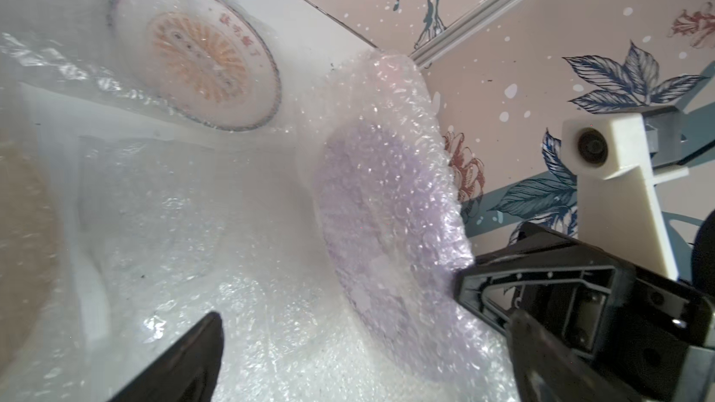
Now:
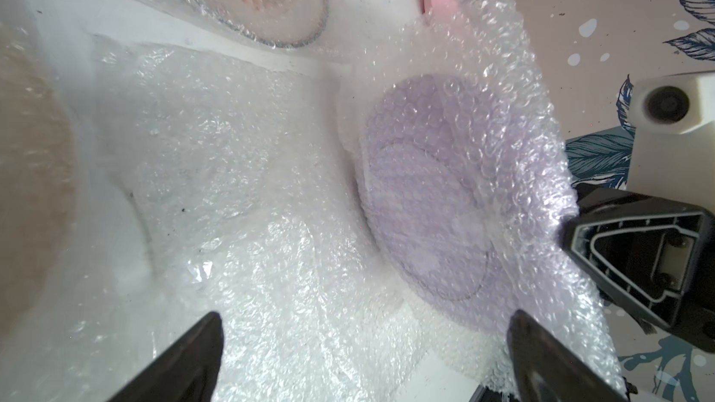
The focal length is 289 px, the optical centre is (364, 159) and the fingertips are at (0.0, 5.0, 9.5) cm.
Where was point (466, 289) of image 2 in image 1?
[390, 333]
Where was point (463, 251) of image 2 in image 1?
[381, 293]
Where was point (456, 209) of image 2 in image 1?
[372, 252]
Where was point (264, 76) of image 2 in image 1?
[223, 157]
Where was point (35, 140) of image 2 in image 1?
[31, 225]
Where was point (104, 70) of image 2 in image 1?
[87, 164]
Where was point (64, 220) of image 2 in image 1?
[49, 287]
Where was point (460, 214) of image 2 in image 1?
[374, 257]
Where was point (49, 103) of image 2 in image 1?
[44, 196]
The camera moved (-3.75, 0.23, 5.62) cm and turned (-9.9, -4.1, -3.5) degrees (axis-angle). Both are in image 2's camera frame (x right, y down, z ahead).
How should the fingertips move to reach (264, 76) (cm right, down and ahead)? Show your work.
Same point in image 1: (223, 157)
Lens distortion: small, but non-square pixels can throw off triangulation
Depth by eye: about 25.3 cm
Right of the camera: about -8.7 cm
Down from the camera: about -6.9 cm
From the fingertips = (right, down, depth) - fingertips = (-8.7, -6.9, 25.3) - (0.0, 5.0, 9.5) = (-8.7, -11.9, 15.8) cm
Between the fingers? no
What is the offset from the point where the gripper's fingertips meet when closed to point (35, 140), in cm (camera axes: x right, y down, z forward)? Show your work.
Same point in image 1: (31, 225)
Lens distortion: small
With the camera's turn undone = (31, 225) rotated by (9.9, 4.1, 3.5) degrees = (79, 153)
Parallax in x = 79 - 35 = 44 px
Pixels from centre = 79 - 364 = -285 px
Depth = (focal length * move right - pixels from centre * move ahead) / parallax = (289 * (-3.75) - (-285) * 5.62) / 44 = (-1083.75 - (-1601.7)) / 44 = 517.95 / 44 = 11.8 cm
Right of the camera = (x - centre x) * depth / focal length = (35 - 364) * 11.8 / 289 = -13.4 cm
Down from the camera = (y - centre y) * depth / focal length = (140 - 159) * 11.8 / 289 = -0.8 cm
From the fingertips = (right, down, depth) - fingertips = (-13.4, -0.8, 11.8) - (0.0, 5.0, 9.5) = (-13.4, -5.8, 2.3) cm
Between the fingers? no
